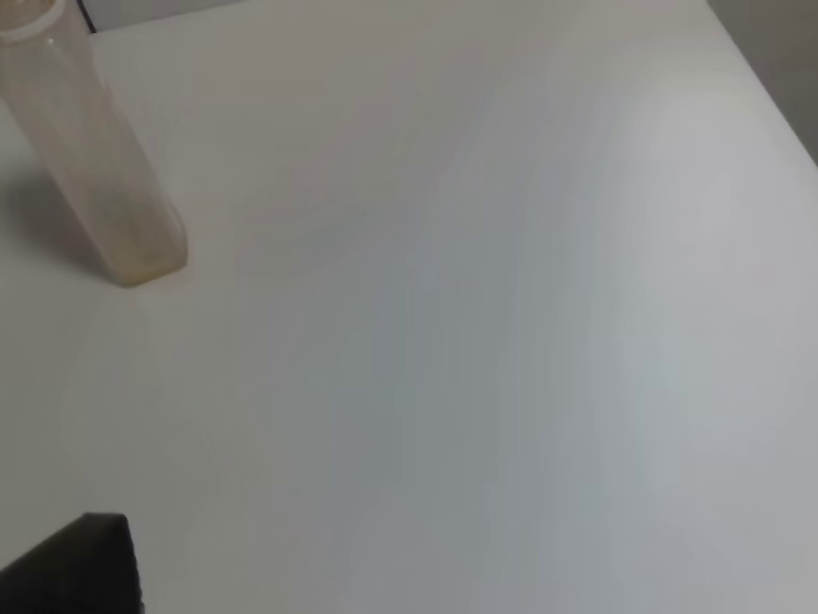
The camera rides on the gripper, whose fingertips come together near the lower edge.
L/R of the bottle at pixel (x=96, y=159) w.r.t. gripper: Left
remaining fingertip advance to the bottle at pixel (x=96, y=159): 33.7 cm
